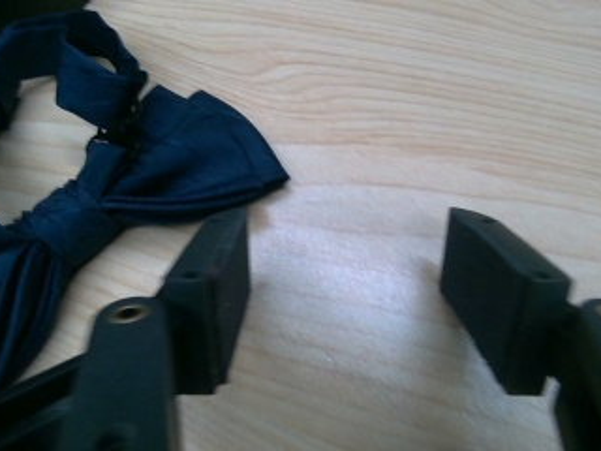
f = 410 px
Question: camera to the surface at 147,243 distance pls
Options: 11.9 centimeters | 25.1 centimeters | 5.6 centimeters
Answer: 11.9 centimeters

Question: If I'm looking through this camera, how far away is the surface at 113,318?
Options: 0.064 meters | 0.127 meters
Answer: 0.064 meters

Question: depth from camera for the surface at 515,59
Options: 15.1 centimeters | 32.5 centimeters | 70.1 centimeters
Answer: 15.1 centimeters

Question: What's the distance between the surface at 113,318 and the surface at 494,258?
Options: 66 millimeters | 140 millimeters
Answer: 66 millimeters

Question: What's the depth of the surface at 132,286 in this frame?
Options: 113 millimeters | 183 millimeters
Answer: 113 millimeters

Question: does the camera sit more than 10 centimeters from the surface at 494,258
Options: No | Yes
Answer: No

